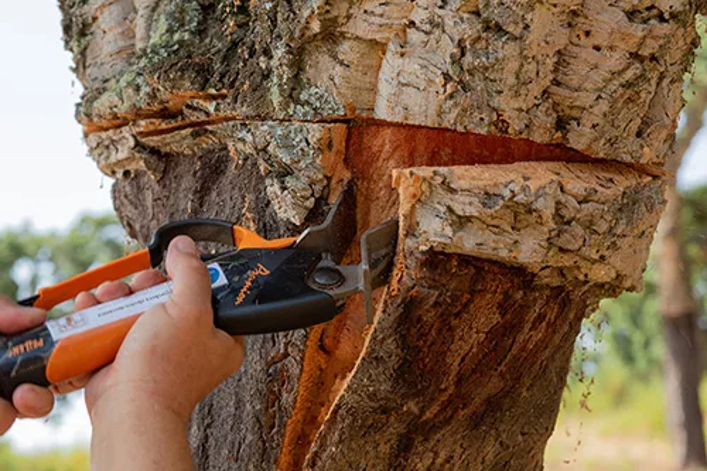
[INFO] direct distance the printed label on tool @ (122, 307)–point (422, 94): 25 centimeters
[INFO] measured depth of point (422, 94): 82 centimeters
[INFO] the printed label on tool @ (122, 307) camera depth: 80 centimeters
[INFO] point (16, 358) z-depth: 76 centimeters
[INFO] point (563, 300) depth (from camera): 87 centimeters
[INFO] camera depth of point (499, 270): 83 centimeters
